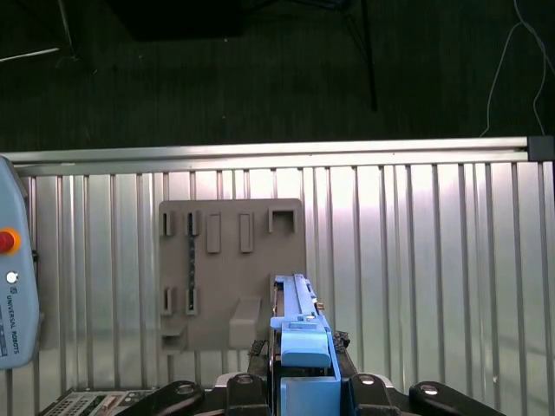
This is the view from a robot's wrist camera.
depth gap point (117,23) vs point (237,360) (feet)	2.7
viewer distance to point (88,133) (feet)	4.3
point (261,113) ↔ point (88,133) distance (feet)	2.2
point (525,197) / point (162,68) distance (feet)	4.1
